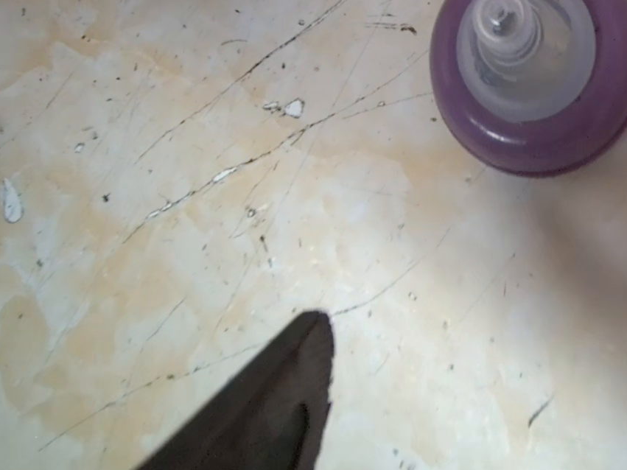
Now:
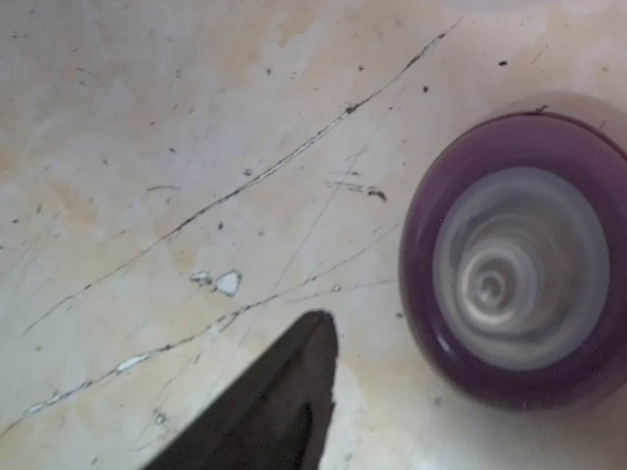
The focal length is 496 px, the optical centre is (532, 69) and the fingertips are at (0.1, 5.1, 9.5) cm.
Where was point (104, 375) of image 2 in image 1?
[204, 185]
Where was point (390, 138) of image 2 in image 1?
out of view
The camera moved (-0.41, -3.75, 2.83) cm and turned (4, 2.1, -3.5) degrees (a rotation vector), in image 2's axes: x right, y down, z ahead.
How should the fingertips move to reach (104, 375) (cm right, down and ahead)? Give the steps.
Match in image 1: (204, 185)
Lens distortion: small
Without the rotation = (204, 185) rotated by (-4, -2.1, 3.5) degrees = (163, 204)
Disparity in y = 204 - 375 = -171 px
Pixels from centre = 204 - 69 = 135 px
Depth = (focal length · move down - pixels from centre · move ahead) / disparity = (496 · (-3.75) - 135 · 2.83) / (-171) = (-1860 - 382.05) / (-171) = -2242.05 / (-171) = 13.1 cm
Right of the camera ≈ -11.4 cm
Down from the camera ≈ 7.6 cm
From the fingertips = (right, down, depth) - fingertips = (-11.4, 7.6, 13.1) - (0.1, 5.1, 9.5) = (-11.5, 2.5, 3.6) cm
Would the fingertips close on that exact spot? no
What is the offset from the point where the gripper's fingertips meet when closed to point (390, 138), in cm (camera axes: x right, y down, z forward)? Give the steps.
Match in image 1: out of view, so can't triangulate
Depth ≈ 14.6 cm
Right of the camera = (x - centre x) · depth / focal length = (390 - 532) · 14.6 / 496 = -4.2 cm
Down from the camera = (y - centre y) · depth / focal length = (138 - 69) · 14.6 / 496 = 2.0 cm
From the fingertips = (right, down, depth) - fingertips = (-4.2, 2.0, 14.6) - (0.1, 5.1, 9.5) = (-4.3, -3.1, 5.1) cm
Would the fingertips close on that exact spot? no
